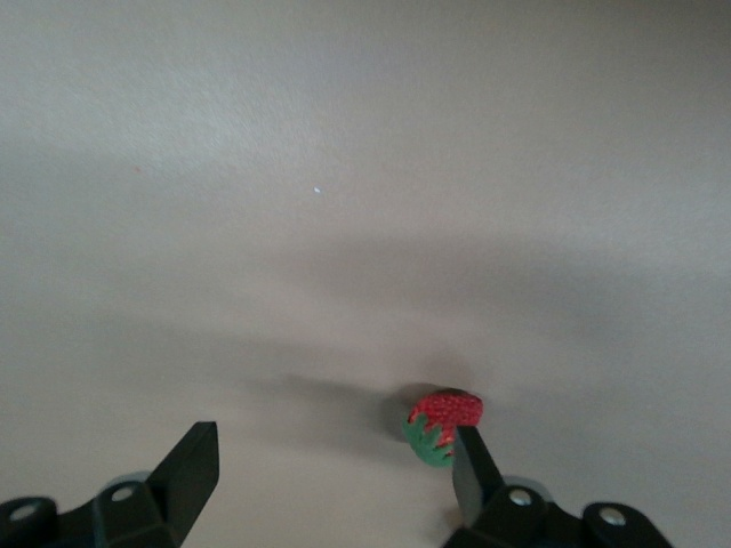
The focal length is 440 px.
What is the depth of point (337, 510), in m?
0.231
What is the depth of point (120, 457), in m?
0.229
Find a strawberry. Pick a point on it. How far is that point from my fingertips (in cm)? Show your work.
Where the fingertips would meet: at (339, 436), depth: about 16.4 cm
Strawberry: at (446, 410), depth: about 20.2 cm
Ahead = object depth - fingertip depth = 20.2 - 16.4 = 3.8 cm
Right of the fingertips: about 4.6 cm
Down from the fingertips: about 0.2 cm
Straight-line distance = sqrt(ahead^2 + right^2 + down^2) = sqrt(3.8^2 + 4.6^2 + 0.2^2) = 6.0 cm
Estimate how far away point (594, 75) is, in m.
0.189
